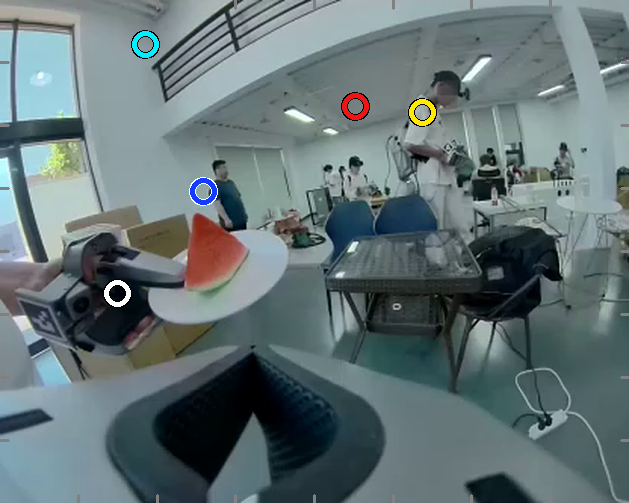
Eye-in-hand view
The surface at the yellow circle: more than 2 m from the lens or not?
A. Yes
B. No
B
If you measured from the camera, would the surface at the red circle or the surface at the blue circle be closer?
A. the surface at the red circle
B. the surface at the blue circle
B
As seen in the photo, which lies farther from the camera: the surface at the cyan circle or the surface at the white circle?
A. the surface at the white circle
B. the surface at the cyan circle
B
